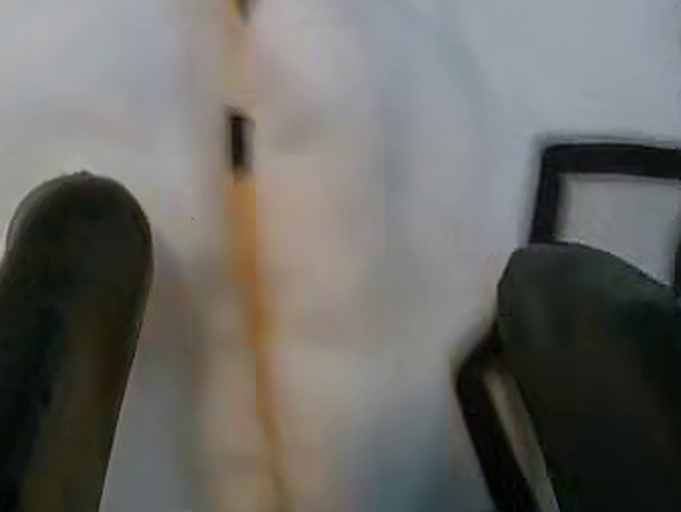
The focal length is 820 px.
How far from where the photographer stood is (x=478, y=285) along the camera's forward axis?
0.107 m

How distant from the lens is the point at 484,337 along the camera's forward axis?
10.7 centimetres

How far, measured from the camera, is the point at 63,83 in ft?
0.379

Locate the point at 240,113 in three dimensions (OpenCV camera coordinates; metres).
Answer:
(-0.013, -0.019, 0.109)

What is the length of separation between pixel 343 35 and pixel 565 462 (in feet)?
0.185

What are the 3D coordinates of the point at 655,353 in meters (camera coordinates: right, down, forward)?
(0.028, 0.009, 0.078)

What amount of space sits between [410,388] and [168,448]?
31 mm

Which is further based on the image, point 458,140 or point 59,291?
point 458,140

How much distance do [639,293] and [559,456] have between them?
0.020m

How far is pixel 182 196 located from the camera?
111 millimetres

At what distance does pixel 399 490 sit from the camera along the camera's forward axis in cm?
10.1

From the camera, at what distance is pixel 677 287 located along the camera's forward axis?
0.117 meters

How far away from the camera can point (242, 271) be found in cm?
10.8

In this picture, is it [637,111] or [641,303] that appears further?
[637,111]

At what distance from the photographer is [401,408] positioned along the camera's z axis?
0.334 feet

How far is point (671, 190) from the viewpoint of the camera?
0.118m

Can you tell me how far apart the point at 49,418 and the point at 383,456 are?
0.151 ft

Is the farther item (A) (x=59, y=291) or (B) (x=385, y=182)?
(B) (x=385, y=182)

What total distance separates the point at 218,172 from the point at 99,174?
17mm

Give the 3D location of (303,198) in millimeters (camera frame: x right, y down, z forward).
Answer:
(-5, -7, 103)

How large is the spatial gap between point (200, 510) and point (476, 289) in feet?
0.145
